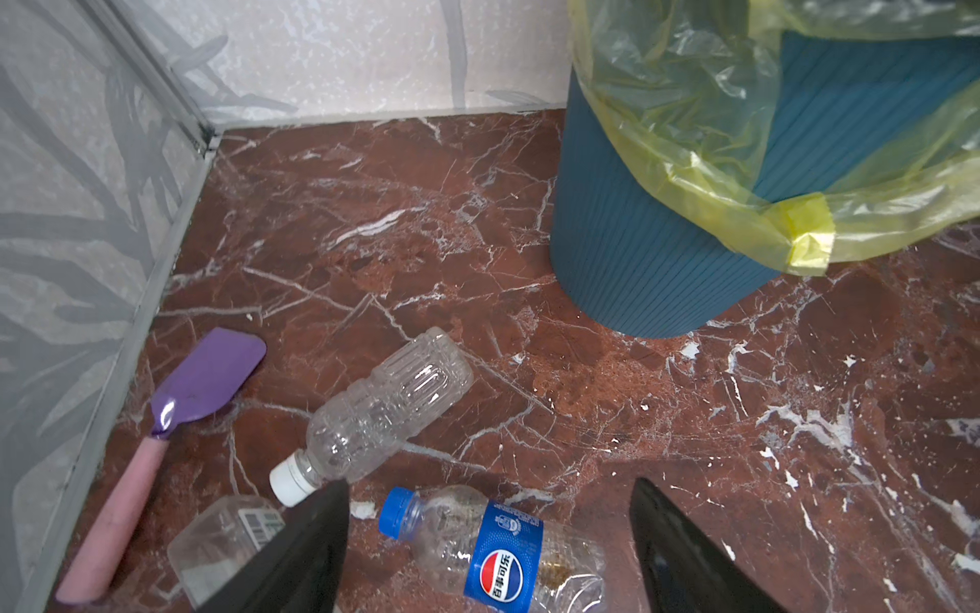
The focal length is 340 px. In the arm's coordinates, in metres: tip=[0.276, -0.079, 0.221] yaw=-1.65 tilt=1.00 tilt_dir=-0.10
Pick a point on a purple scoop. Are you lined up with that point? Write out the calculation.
Purple scoop: pixel (199, 388)
Going straight down, the gripper lands at: (480, 511)
Gap right in the image ≈ -0.245 m
Gap up in the image ≈ 0.087 m
Image right, in the arm's axes = (cos(yaw), sin(yaw)) = (cos(-1.65), sin(-1.65)) = (-0.079, -0.997)
Image up, in the arm's axes = (-sin(yaw), cos(yaw)) = (0.997, -0.079)
Move = gap right · image right + gap up · image up = -0.245 · (-0.079, -0.997) + 0.087 · (0.997, -0.079) = (0.106, 0.237) m
Target = tip + move = (0.276, -0.079) + (0.106, 0.237) = (0.382, 0.158) m
Length of the move = √(0.106² + 0.237²) = 0.260 m
Lined up (within 0.02 m)? 0.260 ≥ 0.02, so no
